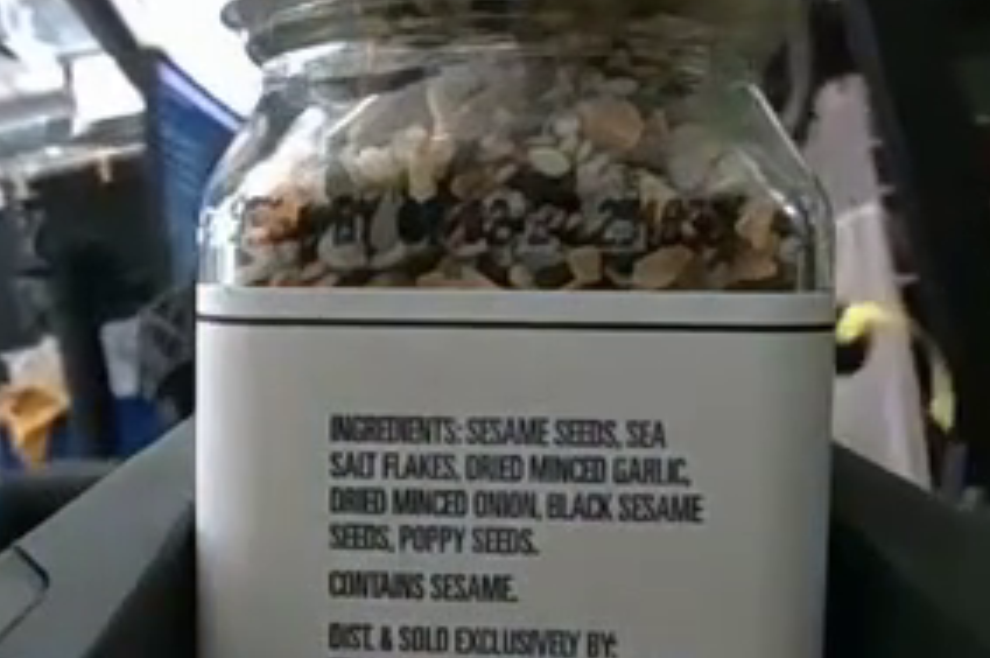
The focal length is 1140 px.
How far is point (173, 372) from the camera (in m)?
0.546
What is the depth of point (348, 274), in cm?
7.6
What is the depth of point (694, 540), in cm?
7.4
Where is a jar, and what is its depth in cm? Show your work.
Location: (508, 337)
Opposite edges: (197, 330), (834, 330)
Size in the image = 834 - 197 = 637 px
True size ≈ 4.4 cm
Depth = focal length × true size / size in the image = 1140 × 4.4 / 637 = 7.9 cm
